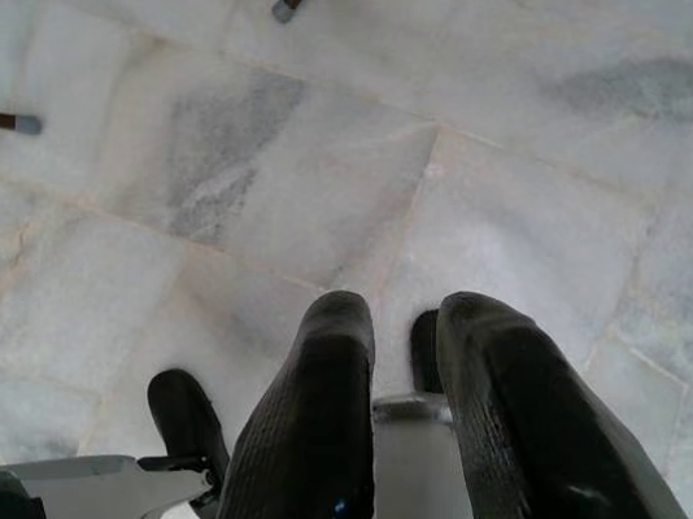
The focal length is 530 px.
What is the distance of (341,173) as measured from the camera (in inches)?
26.77

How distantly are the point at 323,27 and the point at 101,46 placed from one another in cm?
32.3

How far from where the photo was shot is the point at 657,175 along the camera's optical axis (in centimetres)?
65.1

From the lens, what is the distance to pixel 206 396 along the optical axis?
0.66 metres

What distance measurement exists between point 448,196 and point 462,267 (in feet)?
0.30

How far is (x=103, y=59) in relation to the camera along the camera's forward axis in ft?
2.41

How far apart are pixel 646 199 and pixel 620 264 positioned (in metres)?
0.09

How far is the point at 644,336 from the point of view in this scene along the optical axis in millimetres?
633

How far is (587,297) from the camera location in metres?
0.64

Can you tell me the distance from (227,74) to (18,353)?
47.7cm

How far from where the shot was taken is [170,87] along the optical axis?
0.72m

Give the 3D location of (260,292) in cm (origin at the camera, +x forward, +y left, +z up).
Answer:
(67.1, 11.2, -4.3)

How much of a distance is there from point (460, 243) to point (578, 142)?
19.5cm

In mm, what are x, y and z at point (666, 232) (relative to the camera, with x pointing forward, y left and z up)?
(644, -389, 32)

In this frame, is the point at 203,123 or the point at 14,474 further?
the point at 203,123

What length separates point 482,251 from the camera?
2.142 feet

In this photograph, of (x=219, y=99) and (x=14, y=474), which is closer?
(x=14, y=474)

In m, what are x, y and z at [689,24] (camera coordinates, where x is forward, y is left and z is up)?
(0.670, -0.430, 0.295)

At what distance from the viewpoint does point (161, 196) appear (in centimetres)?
69.8

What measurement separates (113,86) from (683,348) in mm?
818

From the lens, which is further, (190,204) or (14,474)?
(190,204)
